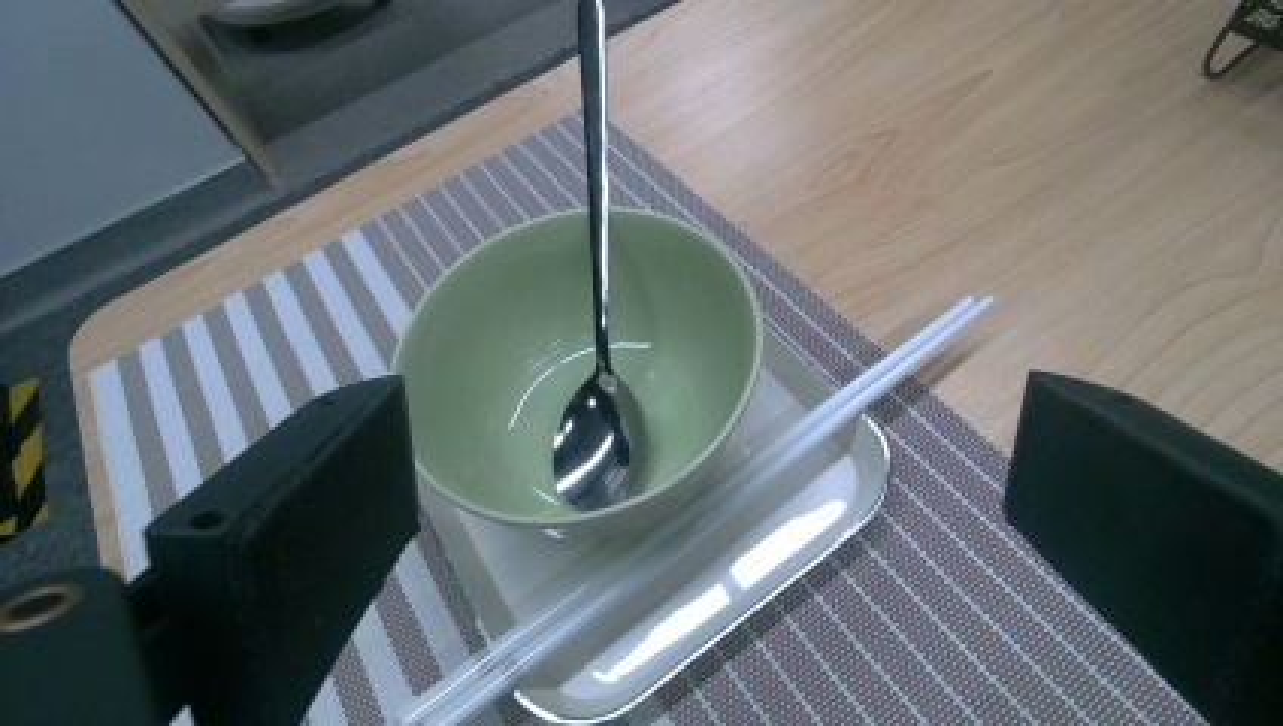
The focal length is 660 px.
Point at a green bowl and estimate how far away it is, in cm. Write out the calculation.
Location: (491, 361)
Edge pixels: (500, 519), (652, 216)
Span in pixels = sqrt((652 - 500)**2 + (519 - 216)**2) = 339 px
True span ~ 12.0 cm
Depth = focal length * true span / span in pixels = 660 * 12.0 / 339 = 23.4 cm
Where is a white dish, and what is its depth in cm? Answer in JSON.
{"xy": [603, 673], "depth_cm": 21.7}
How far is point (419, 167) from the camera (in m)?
0.381
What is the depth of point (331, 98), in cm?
151.3
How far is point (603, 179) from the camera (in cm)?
23.9
